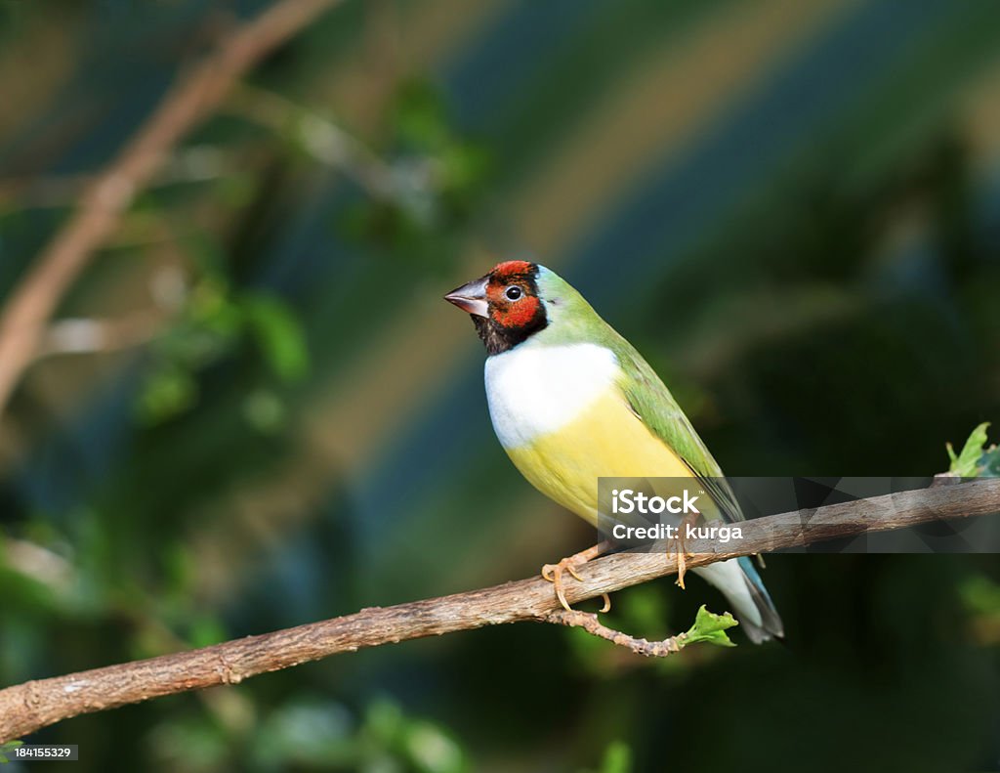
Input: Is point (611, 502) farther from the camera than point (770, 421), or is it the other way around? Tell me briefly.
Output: Point (770, 421) is the farther one.
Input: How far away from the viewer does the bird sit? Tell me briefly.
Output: Around 420 mm.
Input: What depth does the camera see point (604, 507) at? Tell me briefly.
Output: Roughly 432 mm from the viewpoint.
